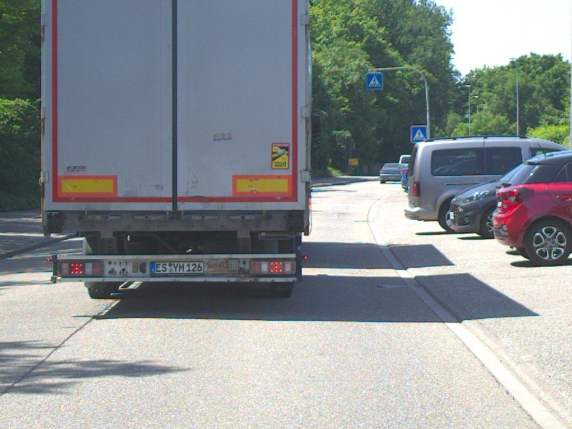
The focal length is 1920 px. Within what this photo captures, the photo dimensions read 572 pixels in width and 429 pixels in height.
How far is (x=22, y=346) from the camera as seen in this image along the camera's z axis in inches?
597

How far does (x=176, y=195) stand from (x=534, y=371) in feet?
17.7

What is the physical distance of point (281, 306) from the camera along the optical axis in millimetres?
18464

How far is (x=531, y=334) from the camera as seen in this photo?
15580 millimetres

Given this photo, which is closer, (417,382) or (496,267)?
(417,382)

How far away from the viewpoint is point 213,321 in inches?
673

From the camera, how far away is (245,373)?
42.9ft

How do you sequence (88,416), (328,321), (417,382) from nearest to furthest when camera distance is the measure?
(88,416), (417,382), (328,321)

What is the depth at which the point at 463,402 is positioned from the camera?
37.9 ft

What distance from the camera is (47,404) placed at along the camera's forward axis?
11449mm

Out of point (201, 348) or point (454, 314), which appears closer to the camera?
point (201, 348)

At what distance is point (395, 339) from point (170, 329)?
6.76 ft

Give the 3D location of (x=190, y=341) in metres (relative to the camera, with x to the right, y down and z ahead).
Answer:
(-0.76, 1.01, 15.26)

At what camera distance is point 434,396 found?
11890mm

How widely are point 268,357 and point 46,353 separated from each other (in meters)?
1.81

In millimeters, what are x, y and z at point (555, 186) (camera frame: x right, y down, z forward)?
(3569, -367, 25457)

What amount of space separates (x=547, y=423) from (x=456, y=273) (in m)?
13.3

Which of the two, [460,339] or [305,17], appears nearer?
[460,339]

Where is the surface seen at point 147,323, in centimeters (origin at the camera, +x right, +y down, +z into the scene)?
(-124, 97, 1717)

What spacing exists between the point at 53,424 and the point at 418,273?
46.6ft

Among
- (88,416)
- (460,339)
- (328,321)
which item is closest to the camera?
(88,416)

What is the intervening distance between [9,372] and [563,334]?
4.67m

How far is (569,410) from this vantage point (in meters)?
11.4
